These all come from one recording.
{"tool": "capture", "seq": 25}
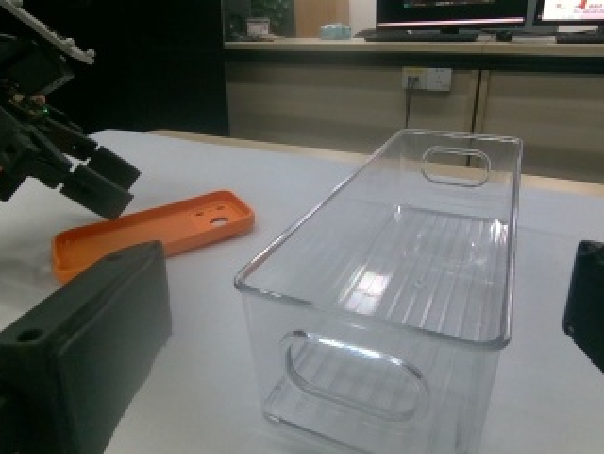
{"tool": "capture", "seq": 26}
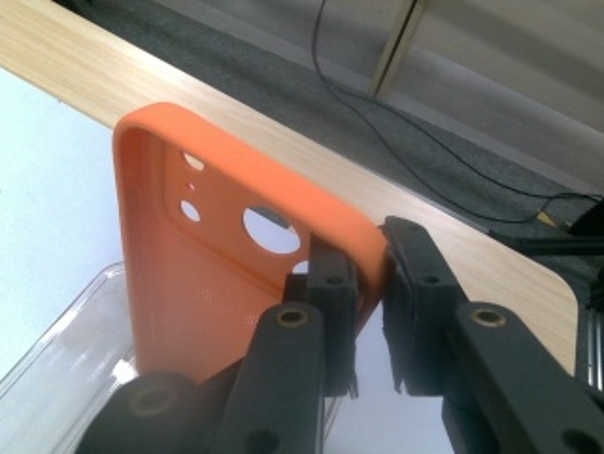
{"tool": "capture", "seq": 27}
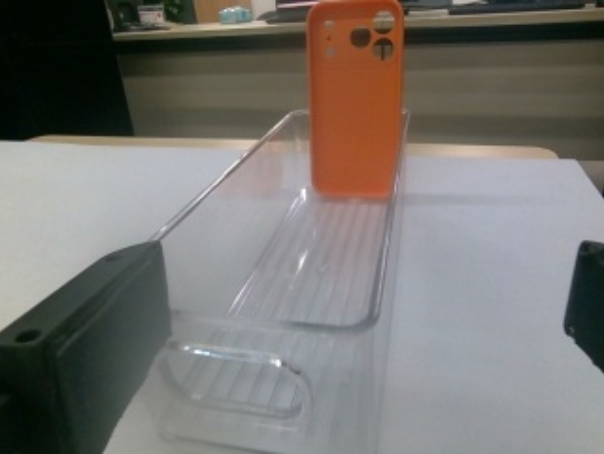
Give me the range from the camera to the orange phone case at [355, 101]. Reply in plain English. I'd say 331 mm.
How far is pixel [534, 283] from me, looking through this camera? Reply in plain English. Maybe 240 mm.
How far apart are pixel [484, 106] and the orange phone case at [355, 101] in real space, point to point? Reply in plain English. Close to 1294 mm.
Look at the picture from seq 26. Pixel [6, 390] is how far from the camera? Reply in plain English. Depth: 133 mm.
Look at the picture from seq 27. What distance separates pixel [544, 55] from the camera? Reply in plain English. 1297 mm from the camera.
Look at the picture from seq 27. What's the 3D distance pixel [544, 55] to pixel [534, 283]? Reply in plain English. Estimated: 1382 mm.
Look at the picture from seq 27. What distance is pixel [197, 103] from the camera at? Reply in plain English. Close to 1707 mm.
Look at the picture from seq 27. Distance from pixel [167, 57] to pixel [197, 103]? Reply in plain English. Estimated: 200 mm.
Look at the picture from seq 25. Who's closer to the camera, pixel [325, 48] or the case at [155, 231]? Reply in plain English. That would be the case at [155, 231].
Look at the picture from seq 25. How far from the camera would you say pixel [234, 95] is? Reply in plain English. I'd estimate 1866 mm.
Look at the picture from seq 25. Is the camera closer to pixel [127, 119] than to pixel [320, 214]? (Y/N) N.
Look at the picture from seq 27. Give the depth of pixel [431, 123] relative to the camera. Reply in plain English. About 1507 mm.
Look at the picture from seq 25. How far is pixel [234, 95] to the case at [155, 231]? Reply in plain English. Best guess: 1624 mm.
